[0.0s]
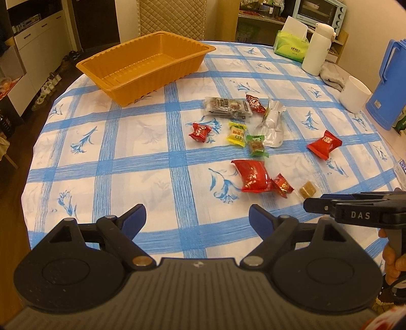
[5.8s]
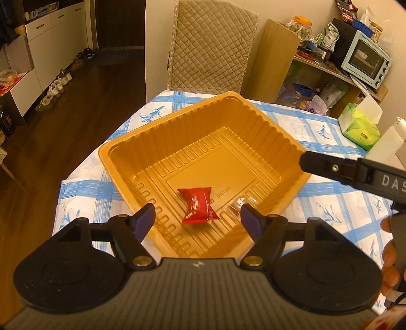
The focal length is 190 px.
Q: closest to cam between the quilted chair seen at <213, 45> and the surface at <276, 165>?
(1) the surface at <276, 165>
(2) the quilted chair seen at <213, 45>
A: 1
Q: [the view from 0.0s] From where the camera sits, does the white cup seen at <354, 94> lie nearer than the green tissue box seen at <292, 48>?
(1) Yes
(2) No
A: 1
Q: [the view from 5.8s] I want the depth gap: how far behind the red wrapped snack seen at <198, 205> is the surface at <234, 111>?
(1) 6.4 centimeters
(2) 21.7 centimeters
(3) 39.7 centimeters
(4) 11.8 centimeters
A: 4
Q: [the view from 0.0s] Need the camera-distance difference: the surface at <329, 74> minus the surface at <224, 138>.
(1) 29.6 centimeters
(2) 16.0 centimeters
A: 2
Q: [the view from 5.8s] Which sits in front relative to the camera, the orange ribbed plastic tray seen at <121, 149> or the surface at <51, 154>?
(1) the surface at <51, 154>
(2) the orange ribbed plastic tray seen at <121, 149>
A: 2
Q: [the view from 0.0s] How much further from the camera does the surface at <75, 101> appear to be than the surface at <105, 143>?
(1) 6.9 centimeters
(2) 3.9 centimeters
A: 1
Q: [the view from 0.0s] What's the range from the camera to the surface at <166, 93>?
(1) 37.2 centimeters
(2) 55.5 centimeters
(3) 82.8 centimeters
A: 1
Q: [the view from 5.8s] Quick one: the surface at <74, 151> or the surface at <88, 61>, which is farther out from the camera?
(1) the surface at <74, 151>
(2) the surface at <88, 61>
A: 2
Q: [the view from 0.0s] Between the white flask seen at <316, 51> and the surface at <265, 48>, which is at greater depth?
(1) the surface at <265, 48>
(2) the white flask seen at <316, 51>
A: 1
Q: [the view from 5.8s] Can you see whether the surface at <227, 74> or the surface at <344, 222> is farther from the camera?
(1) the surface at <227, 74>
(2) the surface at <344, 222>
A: 1
